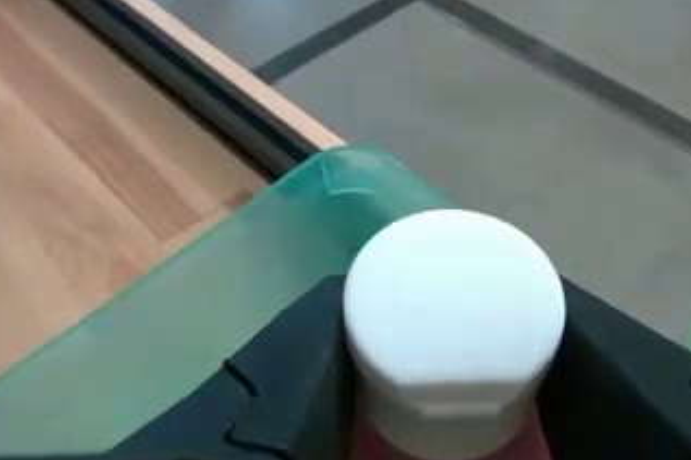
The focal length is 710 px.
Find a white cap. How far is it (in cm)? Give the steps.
Pixel: (452, 286)
Endpoints: (349, 335), (559, 335)
Span in pixels = 559 - 349 = 210 px
Real span ≈ 2.5 cm
Distance from the camera = focal length * real span / span in pixels = 710 * 2.5 / 210 = 8.5 cm
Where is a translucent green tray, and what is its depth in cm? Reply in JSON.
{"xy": [110, 373], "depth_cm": 21.0}
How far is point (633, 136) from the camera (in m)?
1.55
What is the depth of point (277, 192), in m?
0.23
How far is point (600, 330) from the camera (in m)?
0.09
